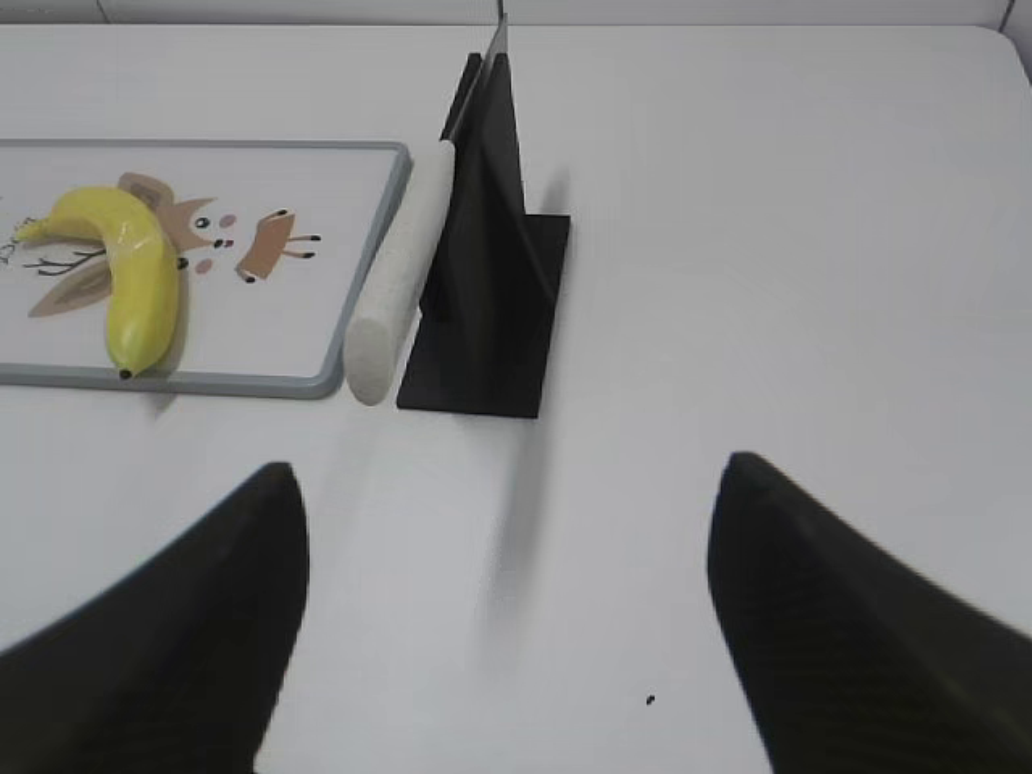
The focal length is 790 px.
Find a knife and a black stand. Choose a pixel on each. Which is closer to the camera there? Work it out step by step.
Knife: at (384, 310), depth ≈ 27.6 cm
Black stand: at (478, 362), depth ≈ 41.2 cm
Compare the depths: 27.6 < 41.2
Closer to the camera: knife
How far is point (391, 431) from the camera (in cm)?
42.2
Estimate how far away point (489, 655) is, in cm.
34.5
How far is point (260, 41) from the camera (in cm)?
66.9
